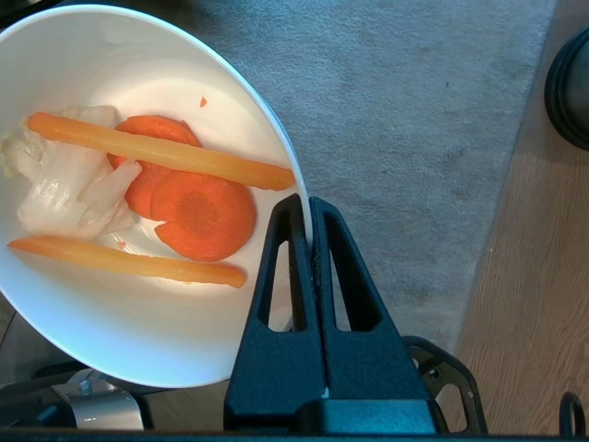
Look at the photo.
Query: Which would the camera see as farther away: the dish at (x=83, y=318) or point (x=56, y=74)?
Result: dish at (x=83, y=318)
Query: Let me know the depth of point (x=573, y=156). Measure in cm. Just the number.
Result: 77.6
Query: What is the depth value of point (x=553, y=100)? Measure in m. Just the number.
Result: 0.738
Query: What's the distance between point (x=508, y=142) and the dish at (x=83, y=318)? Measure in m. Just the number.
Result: 0.821
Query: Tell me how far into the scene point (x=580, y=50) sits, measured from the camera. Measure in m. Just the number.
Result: 0.715
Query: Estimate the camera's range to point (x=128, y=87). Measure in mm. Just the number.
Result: 136
